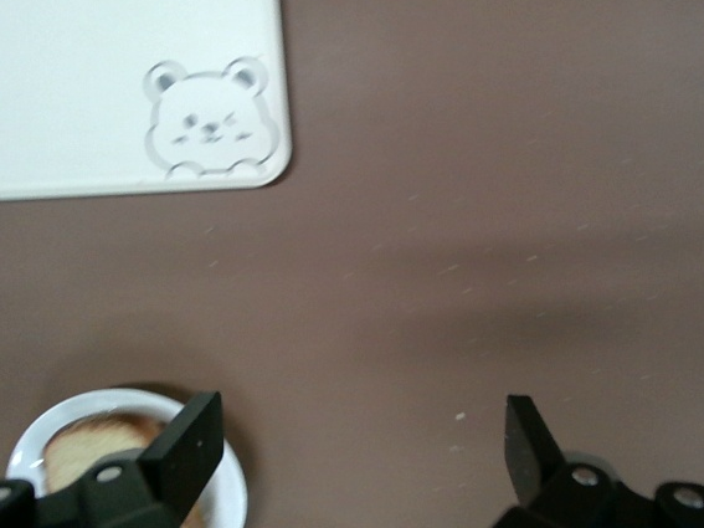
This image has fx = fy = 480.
Distance, please: fingertips to the bread at (98, 439).
It's 15.1 inches.

